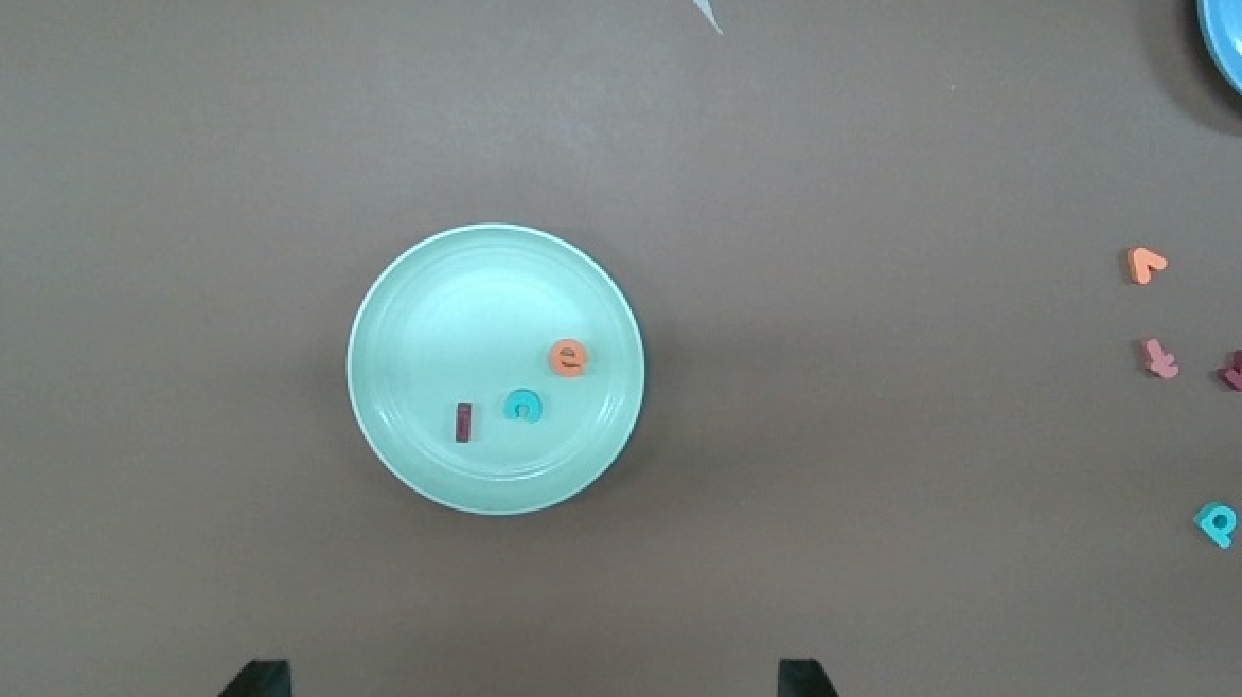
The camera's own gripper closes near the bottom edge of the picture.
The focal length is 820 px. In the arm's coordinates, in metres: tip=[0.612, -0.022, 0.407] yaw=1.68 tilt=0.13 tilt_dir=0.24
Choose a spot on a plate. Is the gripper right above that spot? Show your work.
Plate: pixel (463, 325)
Where the gripper would land: (564, 330)
Offset right in the image ~ -0.069 m
Offset up in the image ~ 0.006 m
Image right, in the arm's axes = (cos(yaw), sin(yaw)) = (cos(1.68), sin(1.68)) = (-0.109, 0.994)
Image up, in the arm's axes = (-sin(yaw), cos(yaw)) = (-0.994, -0.109)
Move = offset right * image right + offset up * image up = -0.069 * (-0.109, 0.994) + 0.006 * (-0.994, -0.109) = (0.002, -0.069) m
Target = tip + move = (0.612, -0.022) + (0.002, -0.069) = (0.614, -0.091) m
Distance to move = sqrt(0.002**2 + (-0.069)**2) = 0.069 m
Lined up (within 0.02 m)? 0.069 >= 0.02, so no
